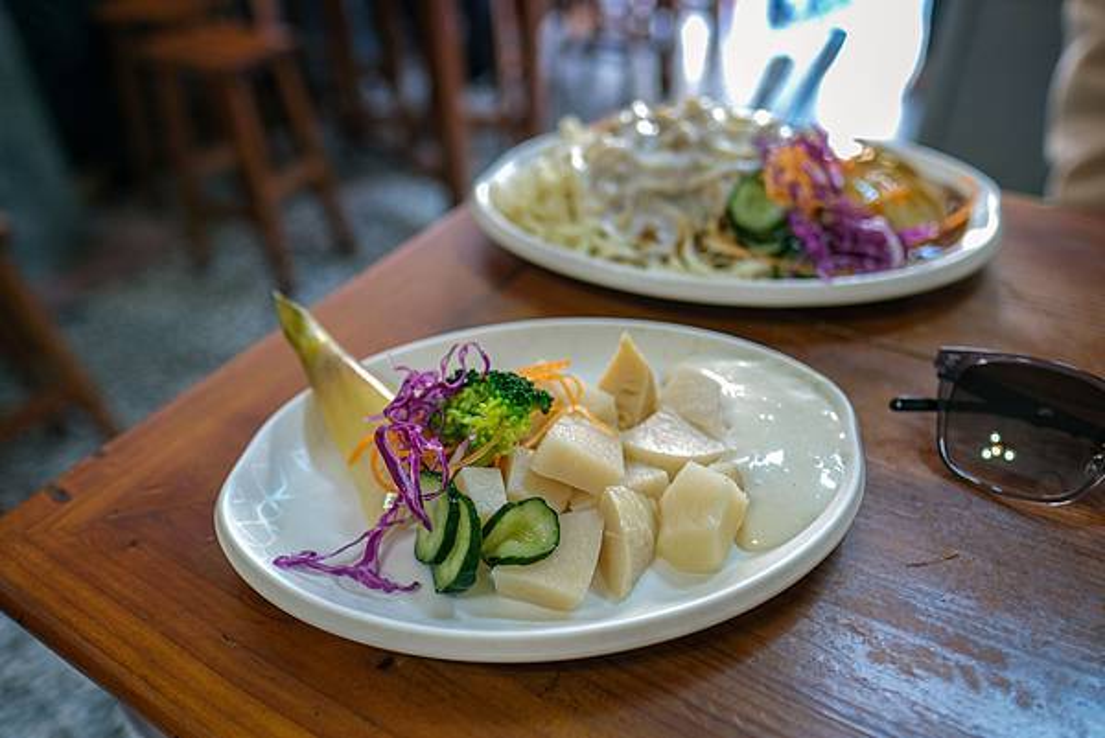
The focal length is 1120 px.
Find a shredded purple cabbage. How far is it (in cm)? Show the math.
Position in the image: (400, 466)
Edges: (348, 576), (461, 345)
Apparent span = √((461 − 348)² + (576 − 345)²) = 257 px
Real span ≈ 10.2 cm
Depth = focal length × real span / apparent span = 1120 × 10.2 / 257 = 44.5 cm
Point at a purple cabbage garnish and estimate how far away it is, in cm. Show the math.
Position in the image: (833, 210)
Edges: (768, 146), (894, 267)
Apparent span = √((894 − 768)² + (267 − 146)²) = 175 px
Real span ≈ 9.7 cm
Depth = focal length × real span / apparent span = 1120 × 9.7 / 175 = 62.1 cm
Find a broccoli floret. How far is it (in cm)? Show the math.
Position in the image: (492, 411)
Edges: (437, 429), (547, 392)
Apparent span = √((547 − 437)² + (429 − 392)²) = 116 px
Real span ≈ 4.6 cm
Depth = focal length × real span / apparent span = 1120 × 4.6 / 116 = 44.4 cm
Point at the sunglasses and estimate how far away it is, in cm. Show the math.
Position in the image: (1017, 424)
Edges: (895, 398), (1104, 459)
Apparent span = √((1104 − 895)² + (459 − 398)²) = 218 px
Real span ≈ 9.3 cm
Depth = focal length × real span / apparent span = 1120 × 9.3 / 218 = 47.8 cm
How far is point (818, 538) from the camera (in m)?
0.412
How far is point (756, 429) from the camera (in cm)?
46.4
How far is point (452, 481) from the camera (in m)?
0.429
